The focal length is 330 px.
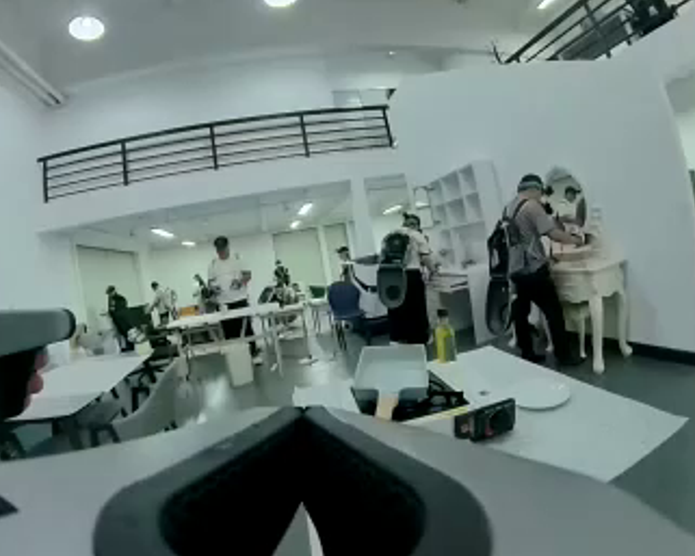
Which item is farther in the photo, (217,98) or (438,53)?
(438,53)

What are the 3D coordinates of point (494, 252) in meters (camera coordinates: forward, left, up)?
(2.530, -1.174, 0.193)

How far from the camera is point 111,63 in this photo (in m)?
4.094

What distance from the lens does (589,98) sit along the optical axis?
6.805ft

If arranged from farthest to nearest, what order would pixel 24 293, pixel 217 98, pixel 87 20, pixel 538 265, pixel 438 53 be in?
pixel 438 53
pixel 217 98
pixel 24 293
pixel 87 20
pixel 538 265

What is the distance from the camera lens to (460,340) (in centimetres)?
355.8

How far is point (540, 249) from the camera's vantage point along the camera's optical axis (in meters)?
2.341

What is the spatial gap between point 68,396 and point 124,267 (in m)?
7.190

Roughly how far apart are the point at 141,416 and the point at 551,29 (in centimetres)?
581.8

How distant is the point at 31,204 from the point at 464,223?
643.5 centimetres

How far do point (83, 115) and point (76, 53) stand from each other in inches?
43.74

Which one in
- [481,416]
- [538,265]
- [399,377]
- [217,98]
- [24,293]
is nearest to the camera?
[481,416]

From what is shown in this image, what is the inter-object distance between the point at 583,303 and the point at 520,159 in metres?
1.473

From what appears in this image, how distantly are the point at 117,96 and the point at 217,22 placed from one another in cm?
218.7

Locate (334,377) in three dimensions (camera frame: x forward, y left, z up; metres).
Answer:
(3.191, 0.118, -0.984)

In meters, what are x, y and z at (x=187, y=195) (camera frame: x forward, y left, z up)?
(4.565, 2.454, 1.252)

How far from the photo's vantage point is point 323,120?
522.7 centimetres

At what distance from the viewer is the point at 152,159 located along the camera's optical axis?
4.525m

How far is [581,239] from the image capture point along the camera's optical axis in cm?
239.4

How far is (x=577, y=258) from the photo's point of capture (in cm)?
244.9

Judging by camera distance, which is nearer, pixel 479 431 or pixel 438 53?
pixel 479 431

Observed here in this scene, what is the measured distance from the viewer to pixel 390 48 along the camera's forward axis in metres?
5.579

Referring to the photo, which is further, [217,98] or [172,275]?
[172,275]
